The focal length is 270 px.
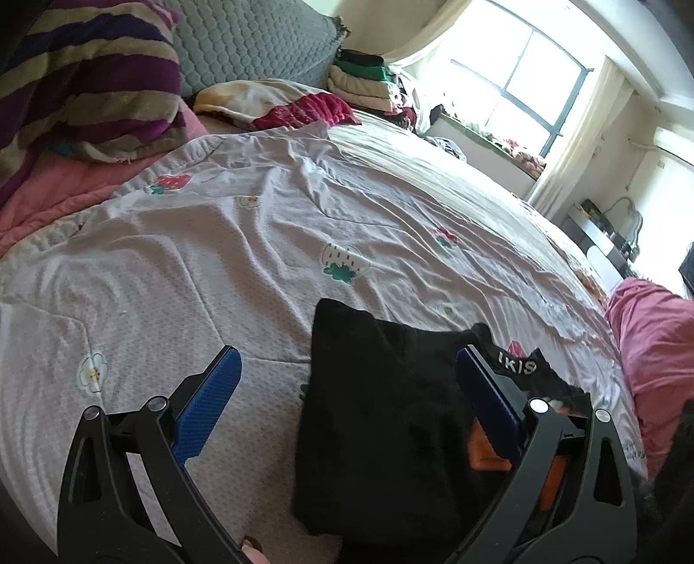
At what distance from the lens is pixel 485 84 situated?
229.7 cm

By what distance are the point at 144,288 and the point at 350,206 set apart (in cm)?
33.5

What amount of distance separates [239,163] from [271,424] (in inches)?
15.75

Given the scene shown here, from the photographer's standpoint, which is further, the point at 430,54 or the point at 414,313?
the point at 430,54

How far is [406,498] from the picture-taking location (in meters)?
0.13

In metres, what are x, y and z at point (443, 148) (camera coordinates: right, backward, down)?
(0.850, -2.038, -1.125)

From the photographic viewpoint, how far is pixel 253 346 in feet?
0.67

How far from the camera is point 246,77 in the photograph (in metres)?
0.74

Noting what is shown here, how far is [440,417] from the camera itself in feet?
0.61

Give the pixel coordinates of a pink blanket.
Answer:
(656, 342)

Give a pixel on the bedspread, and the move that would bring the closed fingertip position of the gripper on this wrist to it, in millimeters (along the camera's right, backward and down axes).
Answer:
[217,243], offset (-134, -123, -70)

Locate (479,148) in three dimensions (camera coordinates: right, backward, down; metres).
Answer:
(1.383, -2.300, -1.332)

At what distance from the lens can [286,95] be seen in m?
0.68

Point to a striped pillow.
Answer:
[86,74]

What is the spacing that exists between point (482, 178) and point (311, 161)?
1.16 m

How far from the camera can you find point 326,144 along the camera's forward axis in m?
0.56

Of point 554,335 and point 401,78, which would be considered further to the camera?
point 401,78

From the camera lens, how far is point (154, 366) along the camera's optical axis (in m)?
0.15

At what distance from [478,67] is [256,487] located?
3.75 m

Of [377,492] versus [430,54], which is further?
[430,54]
